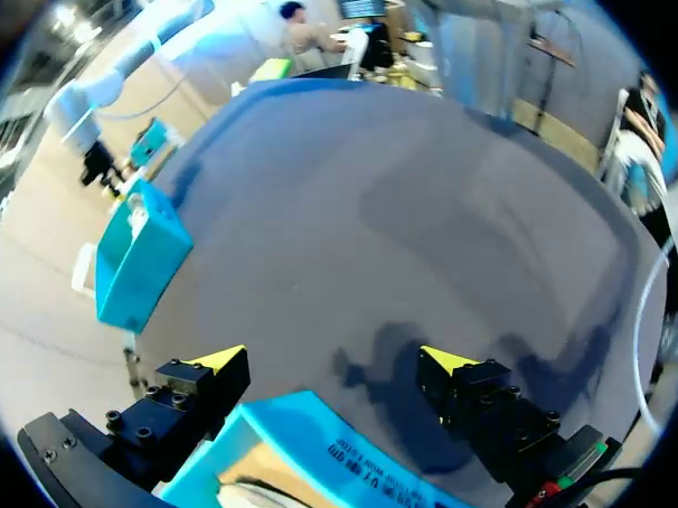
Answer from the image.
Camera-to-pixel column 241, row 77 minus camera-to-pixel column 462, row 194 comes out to 127.1cm.
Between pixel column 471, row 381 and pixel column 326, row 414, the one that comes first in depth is pixel column 471, row 381.
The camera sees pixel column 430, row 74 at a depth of 152.1cm.
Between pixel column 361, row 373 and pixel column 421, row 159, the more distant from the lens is pixel column 421, row 159.
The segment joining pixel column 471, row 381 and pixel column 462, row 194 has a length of 34.1cm.
